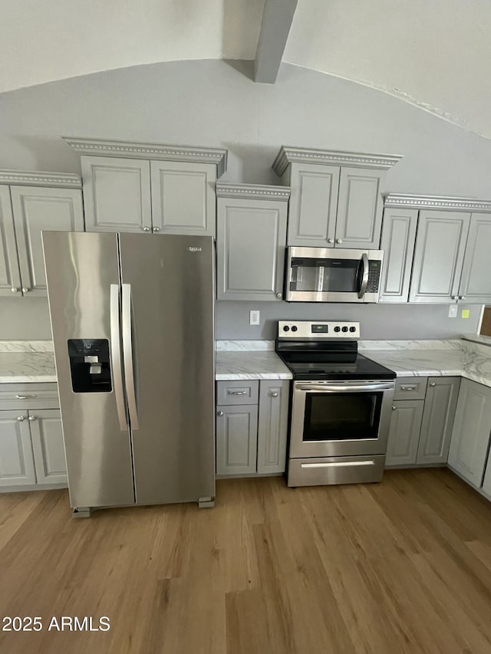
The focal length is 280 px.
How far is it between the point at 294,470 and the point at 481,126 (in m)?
3.35

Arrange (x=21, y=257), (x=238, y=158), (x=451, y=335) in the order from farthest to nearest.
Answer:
(x=451, y=335)
(x=238, y=158)
(x=21, y=257)

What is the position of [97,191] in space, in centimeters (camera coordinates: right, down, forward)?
(-100, -92, 190)

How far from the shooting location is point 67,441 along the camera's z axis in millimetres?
1742

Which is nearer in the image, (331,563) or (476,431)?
(331,563)

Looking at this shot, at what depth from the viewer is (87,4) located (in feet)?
5.64

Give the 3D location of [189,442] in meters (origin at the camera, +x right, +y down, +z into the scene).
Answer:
(-0.36, 0.75, 1.84)

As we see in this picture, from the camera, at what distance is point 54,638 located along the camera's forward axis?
1.26 metres

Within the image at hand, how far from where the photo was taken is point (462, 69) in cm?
210

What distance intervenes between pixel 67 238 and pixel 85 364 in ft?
2.32

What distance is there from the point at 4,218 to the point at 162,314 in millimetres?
1353

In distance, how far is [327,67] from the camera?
7.43 ft

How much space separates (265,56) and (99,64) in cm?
122

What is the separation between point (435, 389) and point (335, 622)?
165cm

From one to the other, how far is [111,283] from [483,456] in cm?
278

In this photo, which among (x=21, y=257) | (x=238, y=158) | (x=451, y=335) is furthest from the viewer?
(x=451, y=335)

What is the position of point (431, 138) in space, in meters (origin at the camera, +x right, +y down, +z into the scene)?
(1.66, -1.68, 2.52)

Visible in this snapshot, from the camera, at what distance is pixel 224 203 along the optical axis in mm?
2021

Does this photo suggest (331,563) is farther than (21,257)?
No

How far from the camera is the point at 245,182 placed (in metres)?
2.36

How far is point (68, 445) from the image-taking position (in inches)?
68.9

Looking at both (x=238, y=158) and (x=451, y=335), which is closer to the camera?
(x=238, y=158)

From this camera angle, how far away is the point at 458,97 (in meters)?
2.32
